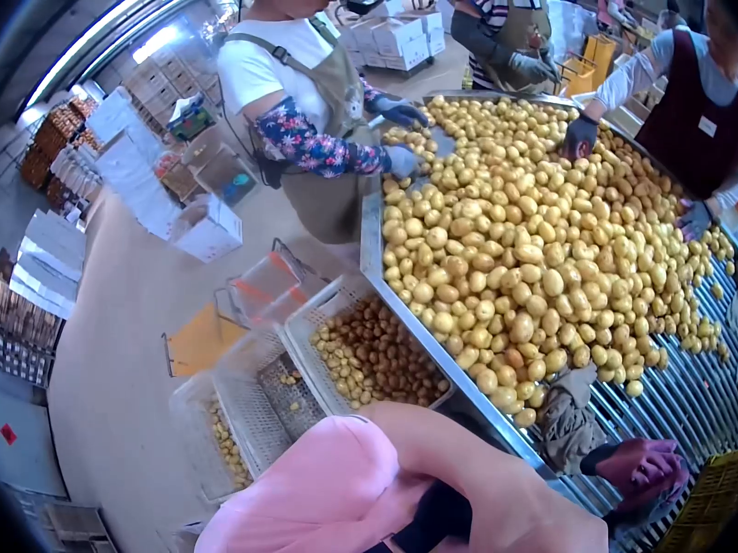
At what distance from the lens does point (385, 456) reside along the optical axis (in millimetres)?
225

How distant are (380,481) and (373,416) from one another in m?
0.074

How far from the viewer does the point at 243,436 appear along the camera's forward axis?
82.0 centimetres

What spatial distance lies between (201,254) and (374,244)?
183.2 centimetres

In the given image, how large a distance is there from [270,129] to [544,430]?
0.808m

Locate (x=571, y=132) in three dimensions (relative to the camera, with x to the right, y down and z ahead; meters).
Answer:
(0.539, -0.380, 0.542)

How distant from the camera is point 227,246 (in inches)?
77.05

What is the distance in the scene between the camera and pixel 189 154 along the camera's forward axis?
70.80 inches

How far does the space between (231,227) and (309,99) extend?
159.0 centimetres

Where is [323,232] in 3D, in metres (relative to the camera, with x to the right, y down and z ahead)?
(-0.156, -0.150, 0.953)

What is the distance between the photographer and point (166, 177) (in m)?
1.840

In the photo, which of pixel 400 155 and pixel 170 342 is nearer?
pixel 400 155

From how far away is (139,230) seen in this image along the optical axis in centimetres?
200.5

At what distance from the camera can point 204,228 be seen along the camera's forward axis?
66.83 inches

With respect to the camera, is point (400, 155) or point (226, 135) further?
point (226, 135)

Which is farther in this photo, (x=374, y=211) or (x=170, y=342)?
(x=170, y=342)

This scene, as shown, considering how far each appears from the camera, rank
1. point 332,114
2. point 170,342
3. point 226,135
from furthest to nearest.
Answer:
point 226,135, point 170,342, point 332,114

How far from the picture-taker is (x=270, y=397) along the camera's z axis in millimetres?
1120

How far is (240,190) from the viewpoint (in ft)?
6.730

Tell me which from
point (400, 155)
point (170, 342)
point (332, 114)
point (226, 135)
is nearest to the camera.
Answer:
point (332, 114)

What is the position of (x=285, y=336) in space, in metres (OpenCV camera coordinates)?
(-0.286, 0.206, 0.930)

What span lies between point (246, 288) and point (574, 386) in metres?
0.993

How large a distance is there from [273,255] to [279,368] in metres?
0.546
